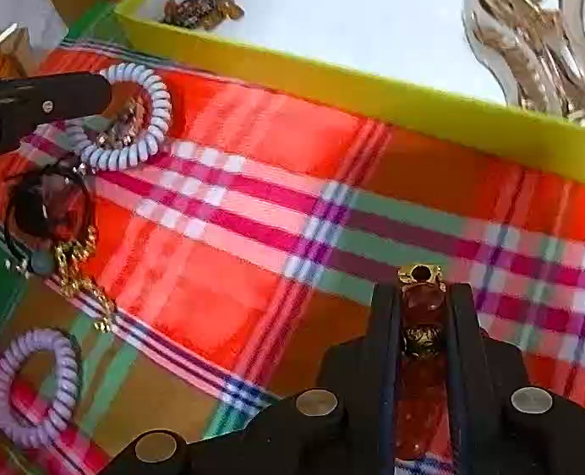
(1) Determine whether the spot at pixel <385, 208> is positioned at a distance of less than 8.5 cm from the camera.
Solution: No.
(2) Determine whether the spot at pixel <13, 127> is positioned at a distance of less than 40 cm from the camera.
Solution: Yes.
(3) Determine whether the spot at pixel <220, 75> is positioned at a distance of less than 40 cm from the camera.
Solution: Yes.
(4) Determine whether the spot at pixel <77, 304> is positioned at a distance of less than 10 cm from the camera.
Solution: No.
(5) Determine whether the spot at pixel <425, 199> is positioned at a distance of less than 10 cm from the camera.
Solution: No.
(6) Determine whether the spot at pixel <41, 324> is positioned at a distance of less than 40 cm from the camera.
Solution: Yes.
